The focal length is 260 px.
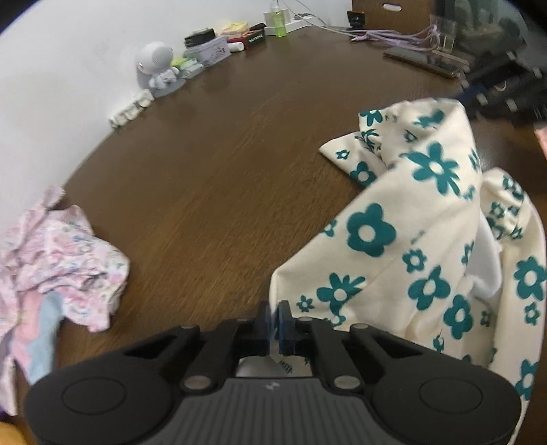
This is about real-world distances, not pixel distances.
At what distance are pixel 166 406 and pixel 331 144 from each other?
251 millimetres

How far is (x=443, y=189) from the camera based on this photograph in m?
0.122

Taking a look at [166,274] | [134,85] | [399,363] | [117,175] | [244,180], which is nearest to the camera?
[399,363]

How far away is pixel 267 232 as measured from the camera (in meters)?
0.209

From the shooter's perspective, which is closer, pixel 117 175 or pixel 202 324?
pixel 202 324

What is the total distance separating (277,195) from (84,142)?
46.0 centimetres

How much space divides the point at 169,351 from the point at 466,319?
181 millimetres

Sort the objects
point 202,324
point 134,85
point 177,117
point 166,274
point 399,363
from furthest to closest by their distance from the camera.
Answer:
1. point 134,85
2. point 177,117
3. point 166,274
4. point 202,324
5. point 399,363

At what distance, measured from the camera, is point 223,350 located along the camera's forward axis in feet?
0.250

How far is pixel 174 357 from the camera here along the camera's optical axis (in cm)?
7.0

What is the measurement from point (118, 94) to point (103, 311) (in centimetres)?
49.1

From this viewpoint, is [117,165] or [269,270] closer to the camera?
[269,270]

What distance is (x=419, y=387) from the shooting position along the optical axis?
0.052m

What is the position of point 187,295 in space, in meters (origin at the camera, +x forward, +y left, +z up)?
(0.194, 0.068, -0.038)

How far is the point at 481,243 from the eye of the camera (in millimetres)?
134

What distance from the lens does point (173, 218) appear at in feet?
0.793

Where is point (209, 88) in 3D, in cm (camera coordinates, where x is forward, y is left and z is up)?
(41.2, 12.4, 31.0)

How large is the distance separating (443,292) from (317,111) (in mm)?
263

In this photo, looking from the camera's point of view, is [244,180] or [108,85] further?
[108,85]

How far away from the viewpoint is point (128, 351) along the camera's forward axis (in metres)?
0.071

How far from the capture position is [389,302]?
142mm

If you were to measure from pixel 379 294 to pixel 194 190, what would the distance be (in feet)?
0.673

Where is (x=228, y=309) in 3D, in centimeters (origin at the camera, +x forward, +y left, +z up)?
(18.2, 3.3, -4.5)
